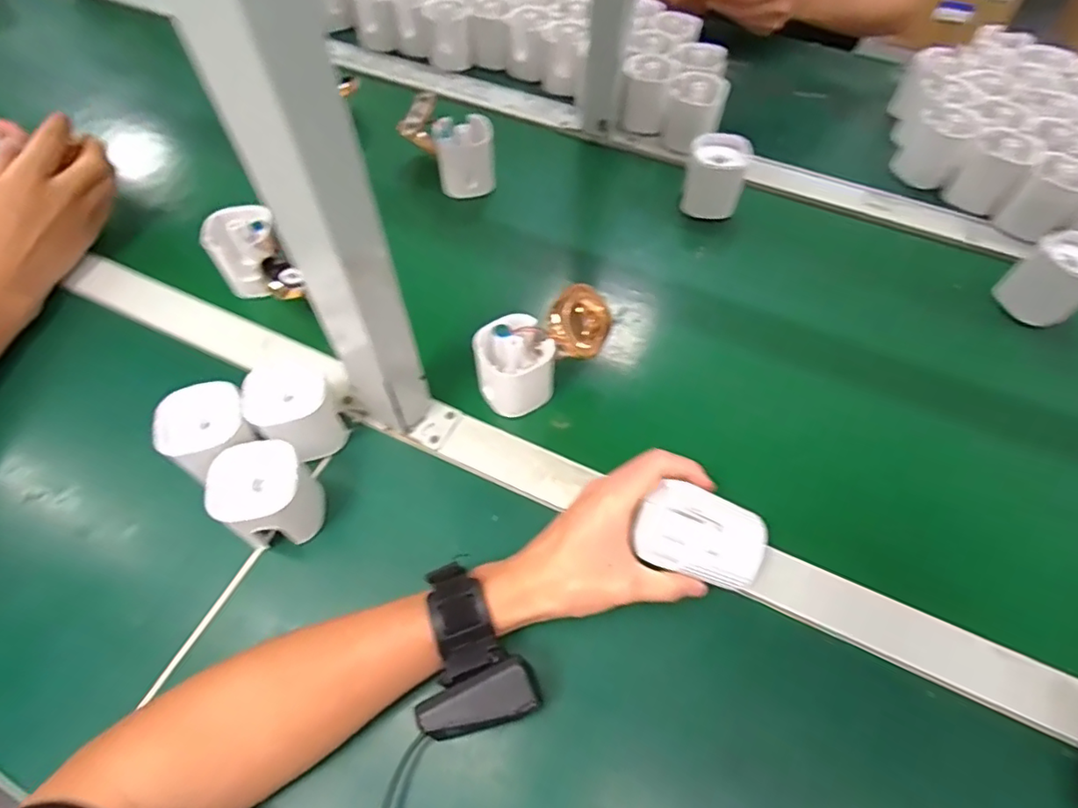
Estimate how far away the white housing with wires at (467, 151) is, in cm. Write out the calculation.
Edges: (469, 113), (468, 199)
Actual size ≈ 9.2 cm
Size in pixels = sqrt((469 - 468)^2 + (199 - 113)^2) = 86 px
Focal length ≈ 570 px
Distance from the camera = focal length * actual size / size in pixels = 570 * 9.2 / 86 = 61.0 cm
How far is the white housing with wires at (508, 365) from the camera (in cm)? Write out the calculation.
Edges: (513, 313), (513, 418)
Actual size ≈ 8.4 cm
Size in pixels = 418 - 313 = 105 px
Distance from the camera = focal length * actual size / size in pixels = 570 * 8.4 / 105 = 45.6 cm
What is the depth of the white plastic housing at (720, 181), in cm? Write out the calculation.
Edges: (726, 133), (701, 220)
Actual size ≈ 9.4 cm
Size in pixels = sqrt((726 - 701)^2 + (220 - 133)^2) = 91 px
Distance from the camera = focal length * actual size / size in pixels = 570 * 9.4 / 91 = 58.9 cm
